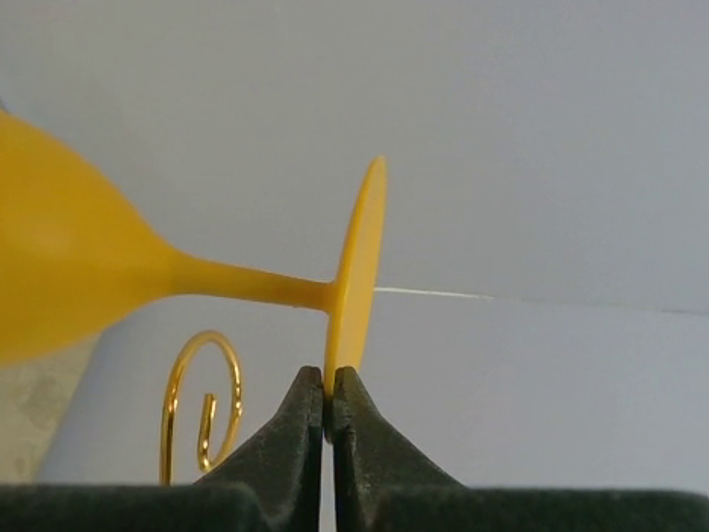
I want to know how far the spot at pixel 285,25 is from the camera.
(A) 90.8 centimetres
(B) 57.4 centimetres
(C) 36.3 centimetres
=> (C) 36.3 centimetres
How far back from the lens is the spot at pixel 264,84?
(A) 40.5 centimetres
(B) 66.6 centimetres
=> (A) 40.5 centimetres
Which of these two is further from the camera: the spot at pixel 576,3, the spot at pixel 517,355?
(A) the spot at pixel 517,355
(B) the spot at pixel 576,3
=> (A) the spot at pixel 517,355
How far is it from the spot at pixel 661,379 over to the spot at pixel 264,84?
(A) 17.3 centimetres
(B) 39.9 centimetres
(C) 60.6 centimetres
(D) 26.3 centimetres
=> (B) 39.9 centimetres
